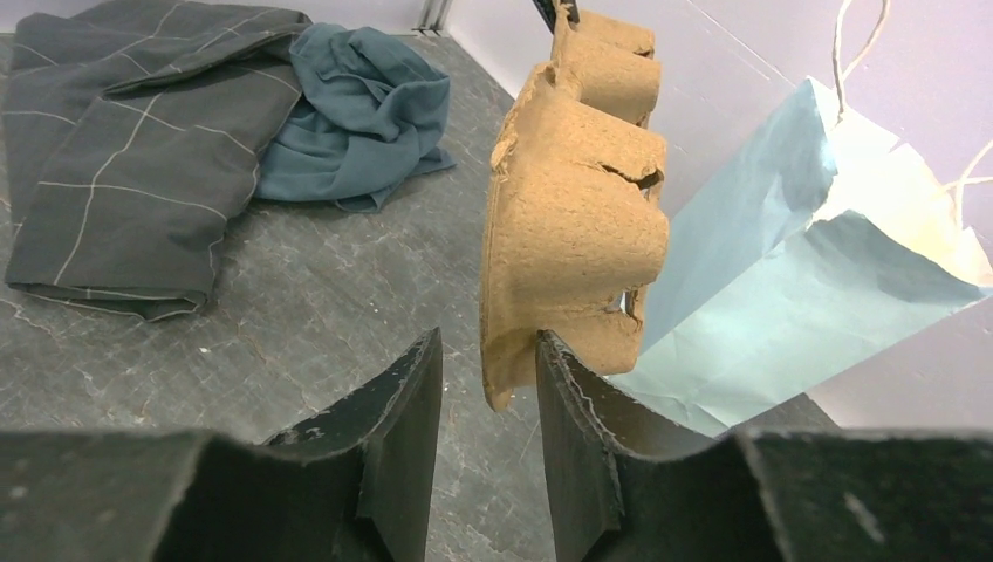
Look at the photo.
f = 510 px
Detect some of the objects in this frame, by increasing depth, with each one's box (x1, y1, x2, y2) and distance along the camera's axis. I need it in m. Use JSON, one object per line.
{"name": "light blue paper bag", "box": [605, 78, 993, 437], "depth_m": 0.318}
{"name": "dark gray checkered cloth", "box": [2, 0, 309, 320], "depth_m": 0.384}
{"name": "teal cloth", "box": [254, 23, 454, 212], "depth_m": 0.490}

